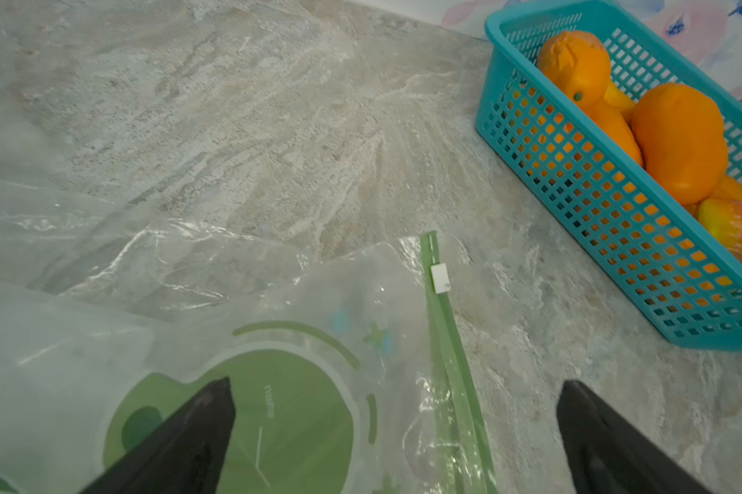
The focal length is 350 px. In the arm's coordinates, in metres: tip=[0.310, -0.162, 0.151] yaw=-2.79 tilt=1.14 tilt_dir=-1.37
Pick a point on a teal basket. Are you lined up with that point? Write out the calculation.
Teal basket: at (714, 302)
Spot straight below the gripper: (324, 437)
Offset right in the picture ≈ 0.269 m
Offset up in the picture ≈ 0.081 m
Picture right, in the arm's axes = (cos(yaw), sin(yaw)) = (cos(-2.79), sin(-2.79)) = (-0.939, -0.344)
Picture up, in the arm's axes = (-sin(yaw), cos(yaw)) = (0.344, -0.939)
Move = offset right * picture right + offset up * picture up = 0.269 * (-0.939, -0.344) + 0.081 * (0.344, -0.939) = (-0.225, -0.169) m
Goal = tip + move = (0.310, -0.162) + (-0.225, -0.169) = (0.085, -0.331) m
Distance to move = sqrt((-0.225)^2 + (-0.169)^2) = 0.281 m
Lined up (within 0.02 m)? 0.281 >= 0.02, so no
